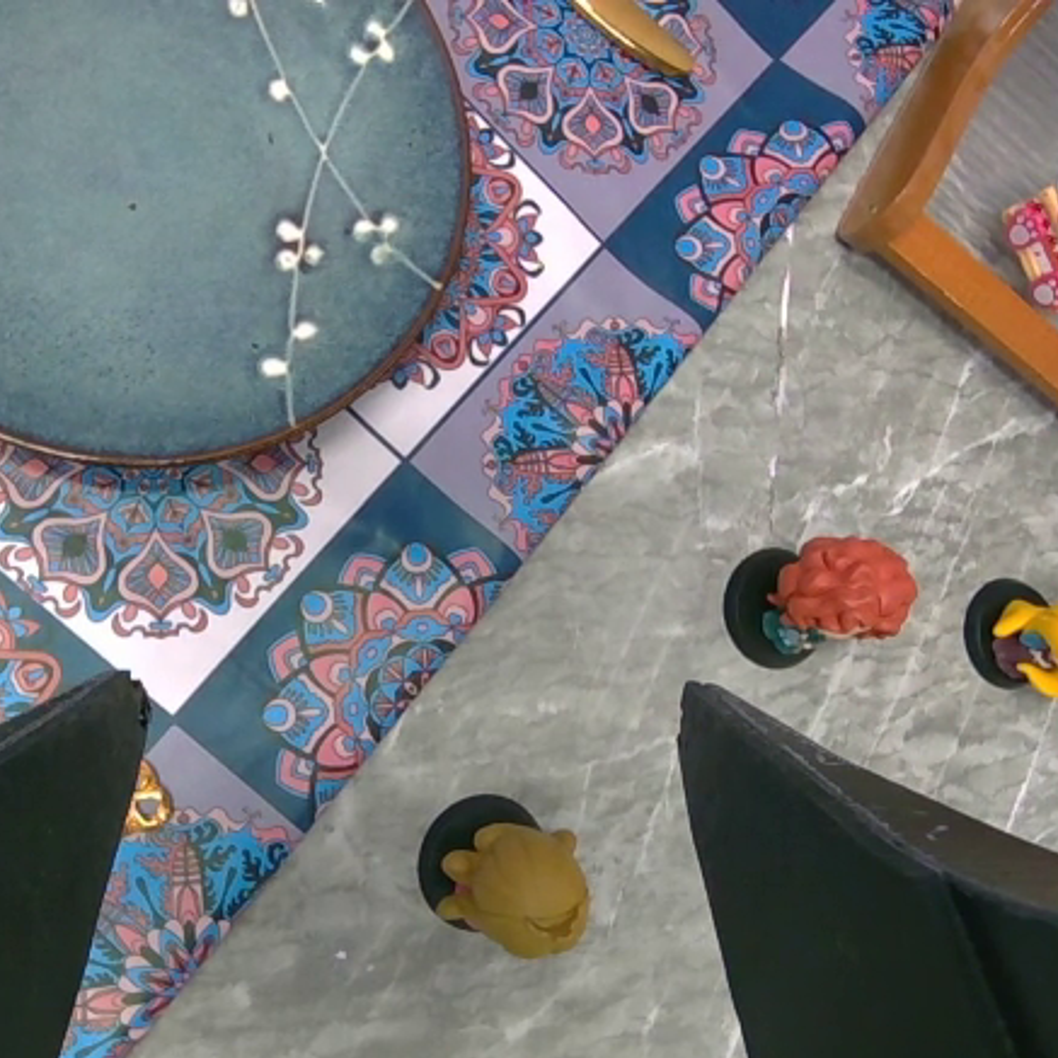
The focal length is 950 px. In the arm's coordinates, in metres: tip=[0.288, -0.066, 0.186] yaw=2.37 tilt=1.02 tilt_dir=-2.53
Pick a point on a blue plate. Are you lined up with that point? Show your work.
Blue plate: at (71, 211)
Spot straight below the gripper: (278, 693)
Gap right in the image ≈ -0.071 m
Gap up in the image ≈ 0.149 m
Image right, in the arm's axes = (cos(yaw), sin(yaw)) = (cos(2.37), sin(2.37)) = (-0.717, 0.697)
Image up, in the arm's axes = (-sin(yaw), cos(yaw)) = (-0.697, -0.717)
Move = gap right × image right + gap up × image up = -0.071 × (-0.717, 0.697) + 0.149 × (-0.697, -0.717) = (-0.053, -0.156) m
New position = tip + move = (0.288, -0.066) + (-0.053, -0.156) = (0.235, -0.222) m
Distance to move = √((-0.053)² + (-0.156)²) = 0.165 m
Lined up (within 0.02 m)? 0.165 ≥ 0.02, so no
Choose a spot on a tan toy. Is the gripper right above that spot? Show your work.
Tan toy: at (502, 877)
Spot straight below the gripper: (278, 693)
Gap right in the image ≈ 0.064 m
Gap up in the image ≈ -0.054 m
Image right, in the arm's axes = (cos(yaw), sin(yaw)) = (cos(2.37), sin(2.37)) = (-0.717, 0.697)
Image up, in the arm's axes = (-sin(yaw), cos(yaw)) = (-0.697, -0.717)
Move = gap right × image right + gap up × image up = 0.064 × (-0.717, 0.697) + (-0.054) × (-0.697, -0.717) = (-0.008, 0.083) m
New position = tip + move = (0.288, -0.066) + (-0.008, 0.083) = (0.280, 0.017) m
Distance to move = √((-0.008)² + 0.083²) = 0.083 m
Lined up (within 0.02 m)? 0.083 ≥ 0.02, so no
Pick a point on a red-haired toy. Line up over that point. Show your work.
Red-haired toy: at (834, 591)
Spot straight below the gripper: (278, 693)
Gap right in the image ≈ 0.180 m
Gap up in the image ≈ 0.037 m
Image right, in the arm's axes = (cos(yaw), sin(yaw)) = (cos(2.37), sin(2.37)) = (-0.717, 0.697)
Image up, in the arm's axes = (-sin(yaw), cos(yaw)) = (-0.697, -0.717)
Move = gap right × image right + gap up × image up = 0.180 × (-0.717, 0.697) + 0.037 × (-0.697, -0.717) = (-0.155, 0.099) m
New position = tip + move = (0.288, -0.066) + (-0.155, 0.099) = (0.133, 0.033) m
Distance to move = √((-0.155)² + 0.099²) = 0.184 m
Lined up before the move (within 0.02 m)? 0.184 ≥ 0.02, so no
